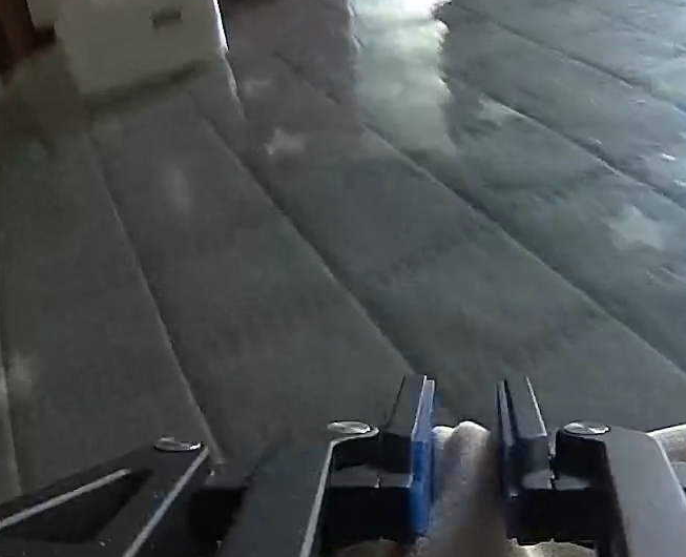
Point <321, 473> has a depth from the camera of 9.8 centimeters.
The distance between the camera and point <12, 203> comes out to 32.1 centimeters.
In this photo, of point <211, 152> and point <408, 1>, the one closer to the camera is point <211, 152>.
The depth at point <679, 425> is 16.9 centimeters.
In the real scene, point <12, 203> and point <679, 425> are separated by 27.8 centimeters, point to point.
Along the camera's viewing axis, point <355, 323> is 22.3 centimeters out.
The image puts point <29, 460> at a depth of 19.9 centimeters.
